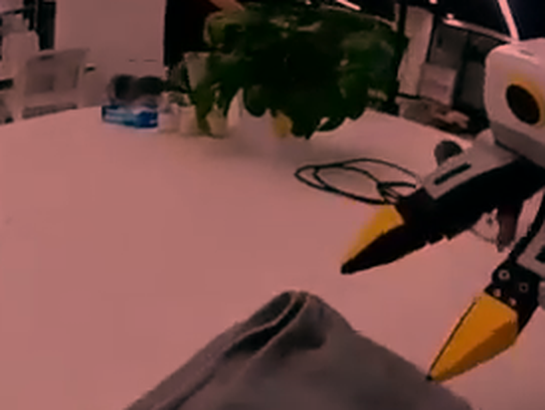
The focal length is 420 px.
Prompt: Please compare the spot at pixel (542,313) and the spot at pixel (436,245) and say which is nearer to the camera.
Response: The spot at pixel (542,313) is closer.

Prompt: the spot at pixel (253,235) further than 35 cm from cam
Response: Yes

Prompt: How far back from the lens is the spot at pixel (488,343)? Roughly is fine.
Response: Around 17 cm.

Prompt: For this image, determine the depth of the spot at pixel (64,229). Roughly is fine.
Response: Roughly 42 cm from the viewpoint.

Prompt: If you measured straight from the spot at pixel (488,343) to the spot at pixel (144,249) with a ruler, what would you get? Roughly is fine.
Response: About 33 cm, straight-line.

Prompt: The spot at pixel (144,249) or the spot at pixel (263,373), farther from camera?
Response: I'd go with the spot at pixel (144,249).

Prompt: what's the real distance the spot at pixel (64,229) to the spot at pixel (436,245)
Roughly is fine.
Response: Approximately 46 cm.

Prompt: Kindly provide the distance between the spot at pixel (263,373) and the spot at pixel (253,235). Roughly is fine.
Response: Looks like 26 cm.

